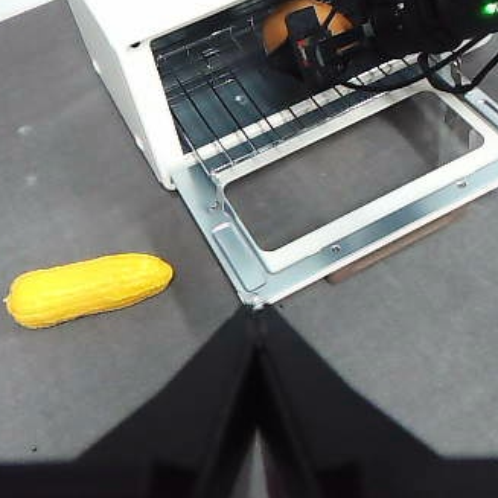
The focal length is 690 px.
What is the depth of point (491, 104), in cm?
65.6
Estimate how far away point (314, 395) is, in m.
0.092
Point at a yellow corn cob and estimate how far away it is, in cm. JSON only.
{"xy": [52, 296], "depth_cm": 55.9}
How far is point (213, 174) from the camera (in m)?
0.613
